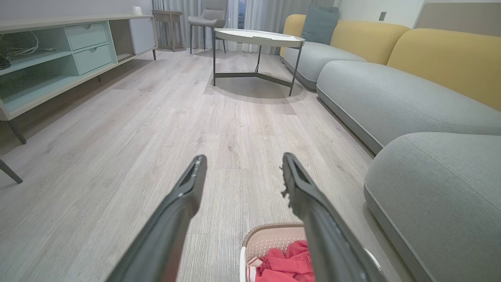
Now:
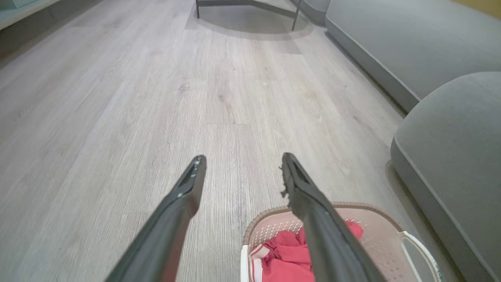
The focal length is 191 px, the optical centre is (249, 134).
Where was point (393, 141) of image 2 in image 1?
[364, 184]
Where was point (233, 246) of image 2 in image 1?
[235, 262]
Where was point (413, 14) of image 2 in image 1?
[377, 88]
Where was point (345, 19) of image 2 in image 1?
[331, 89]
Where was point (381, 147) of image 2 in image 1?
[360, 190]
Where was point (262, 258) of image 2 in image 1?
[256, 267]
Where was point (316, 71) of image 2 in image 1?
[307, 129]
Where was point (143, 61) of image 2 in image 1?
[170, 119]
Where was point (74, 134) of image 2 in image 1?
[116, 172]
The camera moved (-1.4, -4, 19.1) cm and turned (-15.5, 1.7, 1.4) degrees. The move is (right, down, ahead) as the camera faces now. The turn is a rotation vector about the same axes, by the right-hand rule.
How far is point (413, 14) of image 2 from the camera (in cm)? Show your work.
In image 1: (377, 88)
Lens distortion: too large to triangulate
Depth: about 75.2 cm
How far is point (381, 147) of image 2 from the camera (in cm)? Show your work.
In image 1: (360, 190)
Lens distortion: small
Corrected for the turn = (360, 190) rotated by (15.5, -1.7, -1.4) degrees = (349, 134)
Disparity in x = 349 - 381 = -32 px
Pixels from centre = 349 - 249 = 100 px
Depth = (focal length * move right - pixels from centre * move ahead) / disparity = (191 * (-1.4) - 100 * 19.1) / (-32) = (-267.4 - 1910) / (-32) = -2177.4 / (-32) = 68.0 cm
